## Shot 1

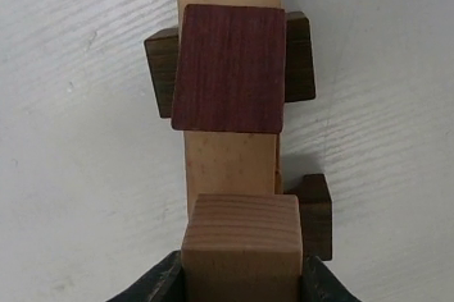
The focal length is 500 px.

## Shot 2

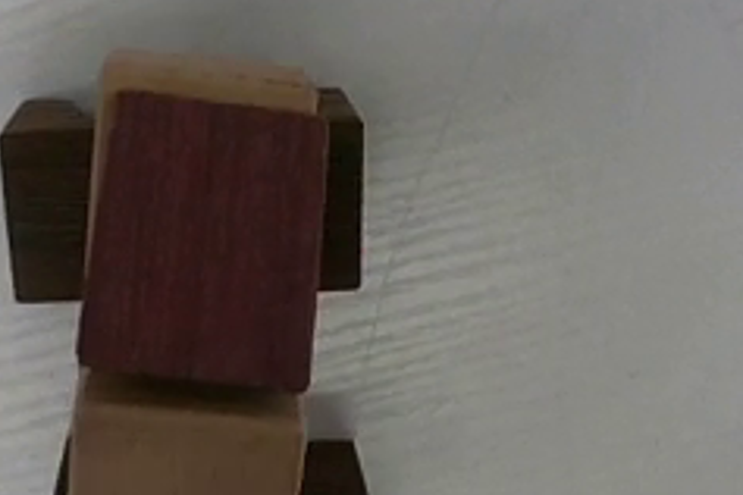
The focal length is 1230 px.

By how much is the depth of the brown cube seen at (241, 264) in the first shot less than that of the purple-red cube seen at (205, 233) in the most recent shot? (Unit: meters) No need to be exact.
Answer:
0.03
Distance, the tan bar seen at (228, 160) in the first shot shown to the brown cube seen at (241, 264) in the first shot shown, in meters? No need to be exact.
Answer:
0.05
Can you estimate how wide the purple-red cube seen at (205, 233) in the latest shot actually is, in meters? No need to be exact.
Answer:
0.03
